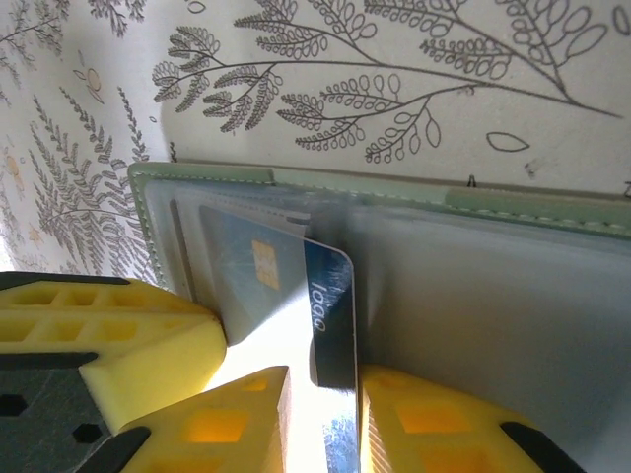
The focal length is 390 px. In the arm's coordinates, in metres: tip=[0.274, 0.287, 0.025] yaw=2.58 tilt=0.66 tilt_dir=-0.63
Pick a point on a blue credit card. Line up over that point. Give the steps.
Blue credit card: pixel (332, 295)
Where the gripper would land: (329, 376)
Error right in the picture: about 0.001 m
Error up in the picture: about 0.024 m
Picture right, in the arm's axes = (cos(yaw), sin(yaw)) = (cos(2.58), sin(2.58)) = (-0.846, 0.533)
Picture up, in the arm's axes = (-sin(yaw), cos(yaw)) = (-0.533, -0.846)
Move = error right * picture right + error up * picture up = 0.001 * (-0.846, 0.533) + 0.024 * (-0.533, -0.846) = (-0.014, -0.020) m
New position = tip + move = (0.274, 0.287) + (-0.014, -0.020) = (0.260, 0.267) m
Distance to move = sqrt((-0.014)^2 + (-0.020)^2) = 0.024 m
Lined up to begin with (within 0.02 m)? 0.024 >= 0.02, so no
